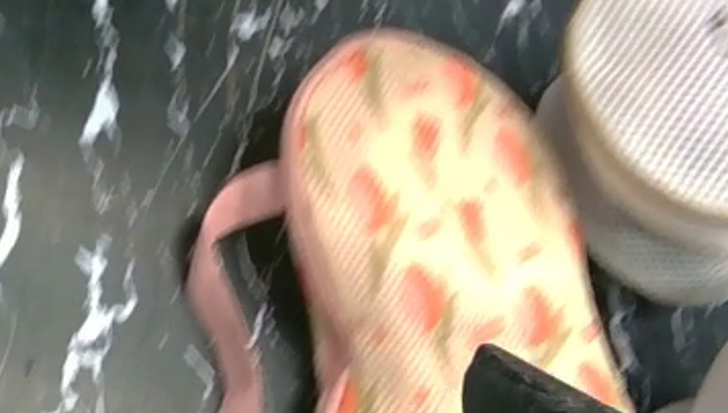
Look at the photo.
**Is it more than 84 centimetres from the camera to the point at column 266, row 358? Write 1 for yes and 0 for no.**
0

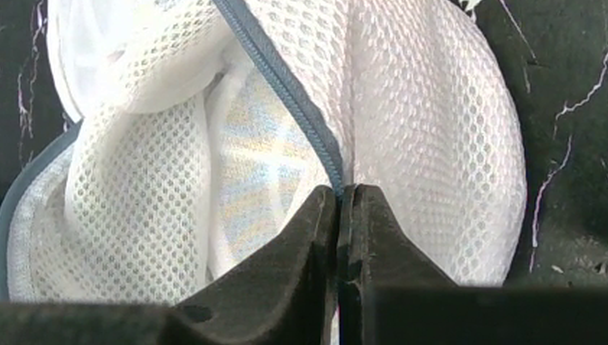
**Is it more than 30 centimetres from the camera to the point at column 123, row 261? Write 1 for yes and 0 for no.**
0

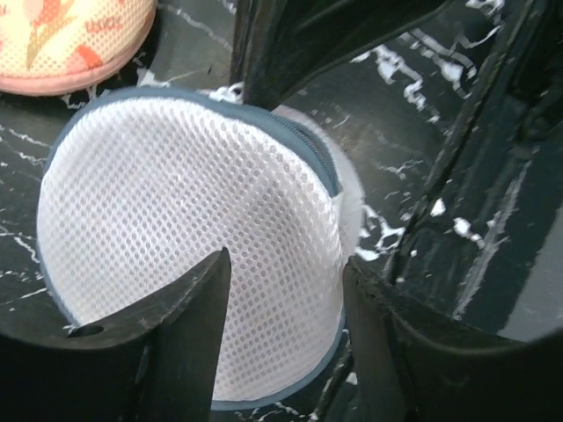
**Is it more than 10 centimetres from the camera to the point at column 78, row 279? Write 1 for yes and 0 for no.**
1

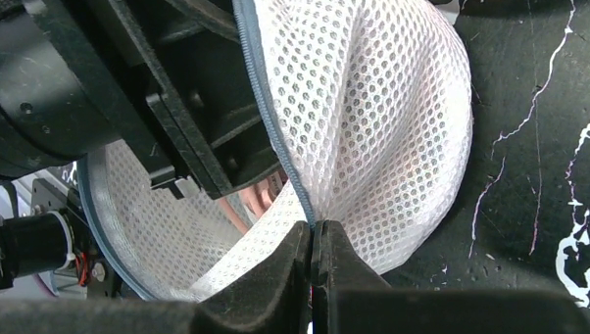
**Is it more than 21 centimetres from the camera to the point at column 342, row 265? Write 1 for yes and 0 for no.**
0

